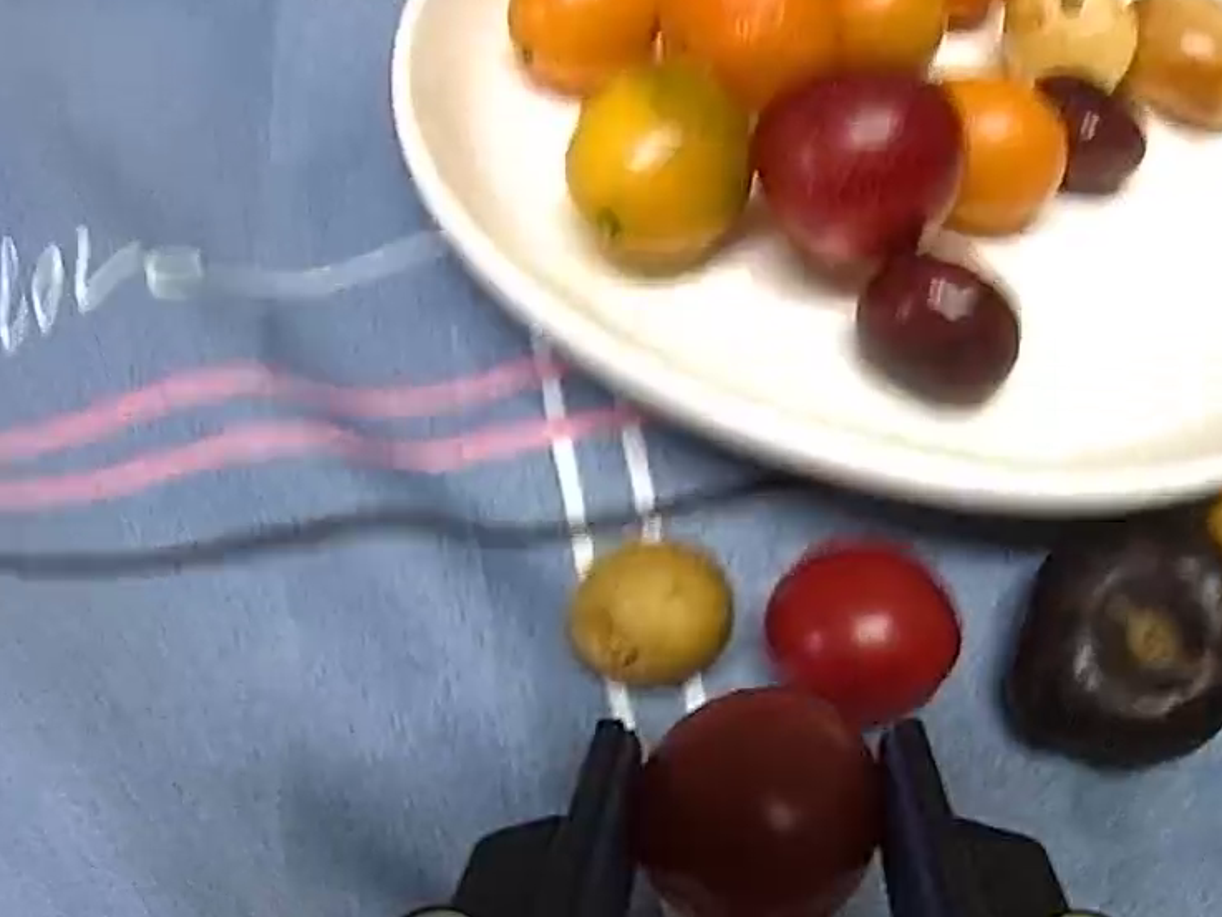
### Range to the red tomato seen at [859, 621]? (Unit: centimetres) A rough figure will do. Say it as you would aloud.
Sixteen centimetres.

### What does the dark purple fruit seen at [934, 320] measure across? (Unit: centimetres) A rough figure will do. Say it as you would aloud.
Three centimetres.

### please estimate depth for the blue cloth
(Unit: centimetres) A rough figure will do. Say it as you would aloud.
Seventeen centimetres.

